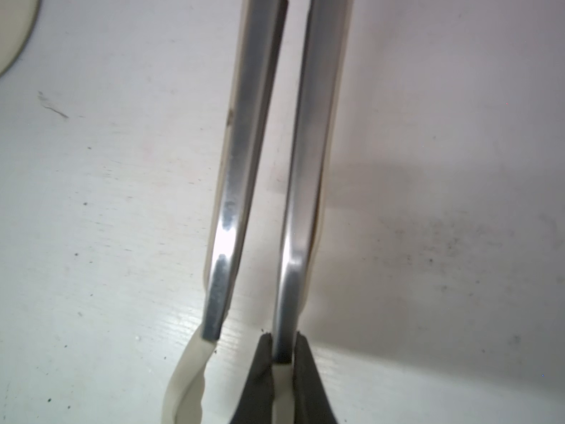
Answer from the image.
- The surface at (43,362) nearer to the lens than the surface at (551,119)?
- No
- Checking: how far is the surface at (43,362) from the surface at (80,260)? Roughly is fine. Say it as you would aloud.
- Three inches
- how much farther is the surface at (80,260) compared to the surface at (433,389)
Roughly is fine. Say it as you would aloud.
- Two inches
